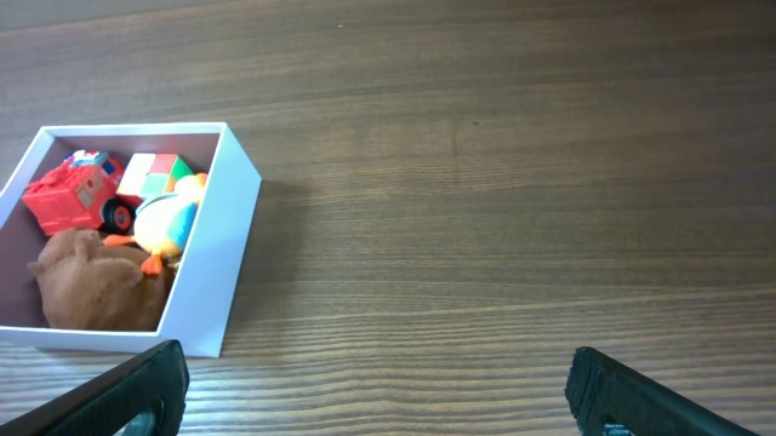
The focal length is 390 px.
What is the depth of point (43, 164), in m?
0.37
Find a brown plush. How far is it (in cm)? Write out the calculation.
Pixel: (101, 296)
Opposite edges: (97, 330), (101, 241)
Span in pixels = √((101 - 97)² + (330 - 241)²) = 89 px
Actual span ≈ 7.2 cm
Distance = focal length × actual span / span in pixels = 390 × 7.2 / 89 = 31.6 cm
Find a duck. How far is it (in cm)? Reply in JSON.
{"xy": [165, 212], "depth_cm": 34.1}
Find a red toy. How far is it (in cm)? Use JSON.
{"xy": [70, 200], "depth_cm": 33.8}
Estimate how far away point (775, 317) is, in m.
0.32
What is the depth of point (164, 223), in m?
0.34
